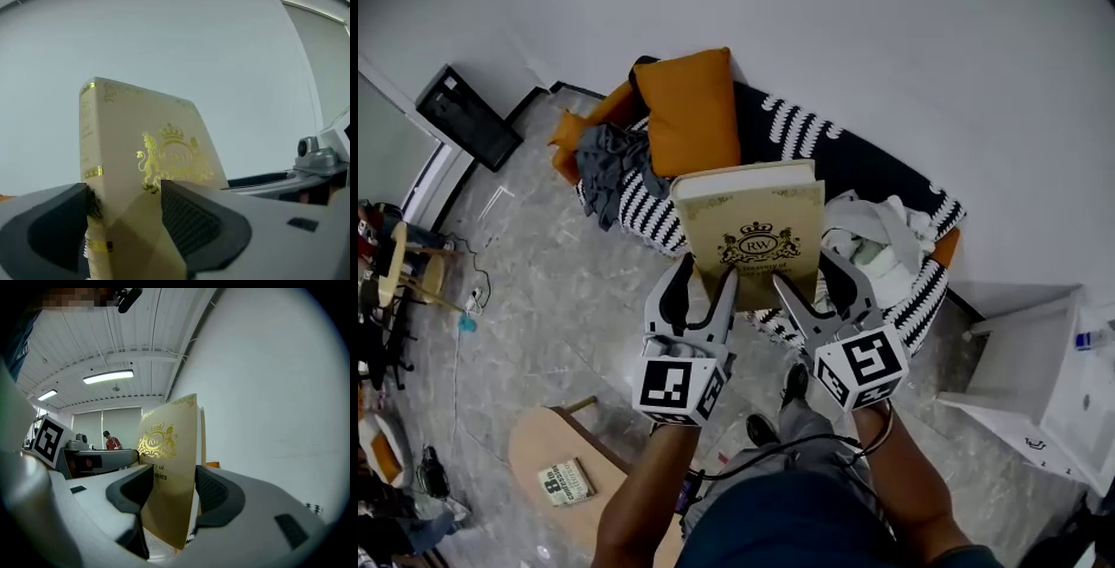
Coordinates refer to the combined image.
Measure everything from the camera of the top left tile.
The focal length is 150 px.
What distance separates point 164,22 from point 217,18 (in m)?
0.377

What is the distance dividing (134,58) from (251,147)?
2.759ft

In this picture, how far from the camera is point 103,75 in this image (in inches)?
30.94

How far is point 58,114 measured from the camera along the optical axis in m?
0.743

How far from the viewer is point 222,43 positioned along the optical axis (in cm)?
87.1

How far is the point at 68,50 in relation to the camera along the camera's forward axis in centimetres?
75.2

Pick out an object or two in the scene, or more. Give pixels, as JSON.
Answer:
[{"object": "book", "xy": [148, 167]}]

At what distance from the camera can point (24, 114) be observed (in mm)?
704

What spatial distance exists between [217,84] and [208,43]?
0.273 meters

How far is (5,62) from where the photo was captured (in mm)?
662

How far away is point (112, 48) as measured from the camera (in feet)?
2.594

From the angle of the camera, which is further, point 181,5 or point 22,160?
point 181,5

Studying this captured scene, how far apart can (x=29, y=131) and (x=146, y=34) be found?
3.429 ft

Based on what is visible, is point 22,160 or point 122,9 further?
point 122,9

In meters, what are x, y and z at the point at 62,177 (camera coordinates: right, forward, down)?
(-0.633, 0.739, 0.255)

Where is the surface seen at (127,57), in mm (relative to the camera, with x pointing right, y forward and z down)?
(-264, 802, -503)

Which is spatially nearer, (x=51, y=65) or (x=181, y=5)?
(x=51, y=65)

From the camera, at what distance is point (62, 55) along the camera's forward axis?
745 millimetres
